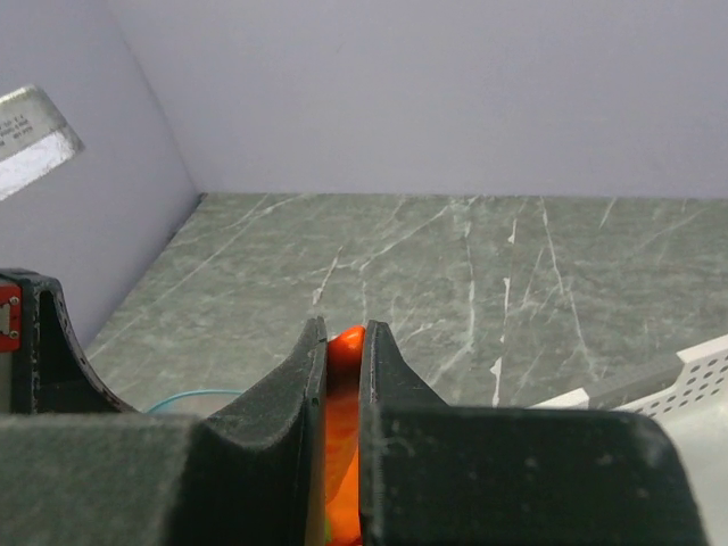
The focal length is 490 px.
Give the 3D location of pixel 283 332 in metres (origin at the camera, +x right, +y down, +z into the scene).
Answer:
(-0.094, 0.070, 0.581)

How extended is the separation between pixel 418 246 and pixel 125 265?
42.1 cm

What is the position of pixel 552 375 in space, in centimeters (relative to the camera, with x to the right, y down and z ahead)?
(18.2, 9.9, 47.3)

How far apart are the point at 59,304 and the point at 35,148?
53mm

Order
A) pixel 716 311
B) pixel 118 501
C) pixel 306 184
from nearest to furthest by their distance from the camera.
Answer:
pixel 118 501, pixel 716 311, pixel 306 184

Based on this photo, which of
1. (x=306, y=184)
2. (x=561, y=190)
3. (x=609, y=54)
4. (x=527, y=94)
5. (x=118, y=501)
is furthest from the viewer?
(x=306, y=184)

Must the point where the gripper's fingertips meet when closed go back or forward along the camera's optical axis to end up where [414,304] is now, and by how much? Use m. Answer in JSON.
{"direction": "forward", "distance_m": 0.424}

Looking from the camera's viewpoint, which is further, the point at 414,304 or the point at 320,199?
the point at 320,199

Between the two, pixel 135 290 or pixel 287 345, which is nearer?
pixel 287 345

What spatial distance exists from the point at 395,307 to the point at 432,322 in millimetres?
51

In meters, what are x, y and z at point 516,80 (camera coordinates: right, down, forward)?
(0.181, -0.228, 0.576)

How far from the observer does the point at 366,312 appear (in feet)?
1.90

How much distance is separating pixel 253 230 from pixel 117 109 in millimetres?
246

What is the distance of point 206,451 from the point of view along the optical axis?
33 millimetres

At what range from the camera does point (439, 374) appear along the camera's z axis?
0.50m

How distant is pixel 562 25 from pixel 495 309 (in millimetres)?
315

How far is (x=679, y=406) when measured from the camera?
406 mm

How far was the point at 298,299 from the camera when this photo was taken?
61.4 cm

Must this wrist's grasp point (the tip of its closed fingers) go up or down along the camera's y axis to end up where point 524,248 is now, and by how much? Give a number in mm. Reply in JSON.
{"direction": "up", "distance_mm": 48}

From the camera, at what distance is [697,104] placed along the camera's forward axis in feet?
1.76

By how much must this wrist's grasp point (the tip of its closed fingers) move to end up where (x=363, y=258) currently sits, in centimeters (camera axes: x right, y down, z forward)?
(0.2, -3.7, 49.4)

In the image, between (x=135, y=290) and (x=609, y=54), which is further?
(x=135, y=290)

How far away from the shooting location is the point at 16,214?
0.56 m

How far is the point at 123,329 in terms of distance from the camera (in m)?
0.64

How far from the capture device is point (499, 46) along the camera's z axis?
0.56 meters

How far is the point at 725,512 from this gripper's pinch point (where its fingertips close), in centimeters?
38.1

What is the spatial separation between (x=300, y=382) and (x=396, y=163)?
0.64 metres
